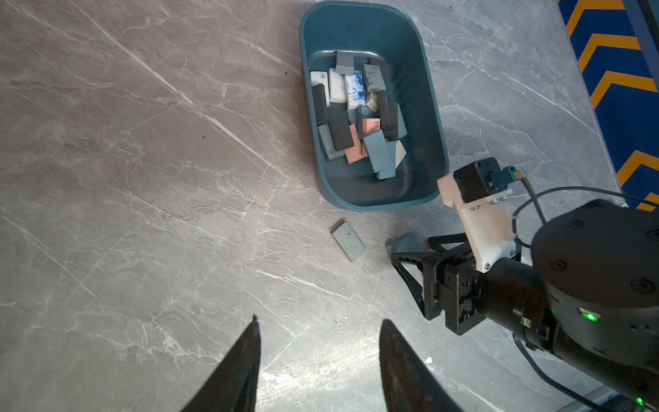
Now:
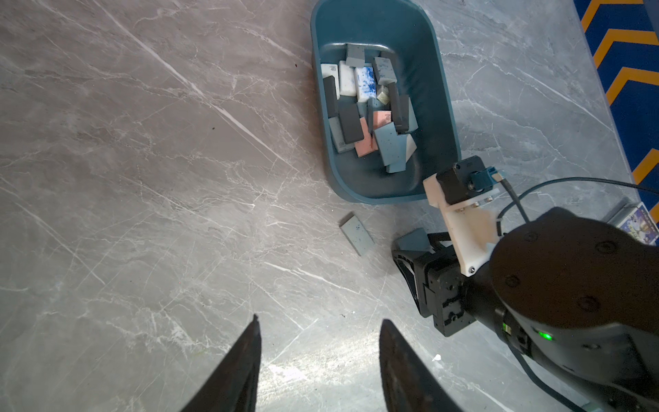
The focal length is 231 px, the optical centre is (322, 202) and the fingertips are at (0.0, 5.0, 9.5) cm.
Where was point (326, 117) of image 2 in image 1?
[314, 124]
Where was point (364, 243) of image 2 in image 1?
[355, 249]
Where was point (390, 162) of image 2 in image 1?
[380, 168]
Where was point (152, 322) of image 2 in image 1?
[143, 333]
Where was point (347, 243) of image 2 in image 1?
[338, 249]
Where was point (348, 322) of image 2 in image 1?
[340, 328]
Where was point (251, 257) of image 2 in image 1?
[243, 265]
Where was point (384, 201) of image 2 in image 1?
[375, 207]
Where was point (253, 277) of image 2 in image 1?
[245, 285]
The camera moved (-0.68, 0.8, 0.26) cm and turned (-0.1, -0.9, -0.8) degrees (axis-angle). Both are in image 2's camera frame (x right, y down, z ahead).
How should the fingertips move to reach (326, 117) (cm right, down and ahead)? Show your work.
Same point in image 1: (314, 124)
Lens distortion: small
With the camera's turn undone = (314, 124) rotated by (0.1, 0.9, 0.8) degrees = (319, 124)
Disparity in x = 319 - 326 = -7 px, too small to triangulate
Estimated depth ≈ 24.8 cm
Right of the camera ≈ 0.4 cm
Down from the camera ≈ -8.5 cm
Offset = (right, down, depth) - fingertips = (0.4, -8.5, 24.8) - (0.0, 5.0, 9.5) = (0.4, -13.5, 15.3) cm
Between the fingers? no
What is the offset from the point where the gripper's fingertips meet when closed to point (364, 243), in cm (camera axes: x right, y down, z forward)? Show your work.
Same point in image 1: (355, 249)
Lens distortion: small
With the camera's turn undone = (355, 249) rotated by (0.1, 0.9, 0.8) degrees = (358, 249)
Disparity in x = 358 - 364 = -6 px, too small to triangulate
Estimated depth ≈ 29.5 cm
Right of the camera ≈ 5.4 cm
Down from the camera ≈ 4.9 cm
Offset = (right, down, depth) - fingertips = (5.4, 4.9, 29.5) - (0.0, 5.0, 9.5) = (5.4, -0.1, 20.0) cm
Between the fingers? no
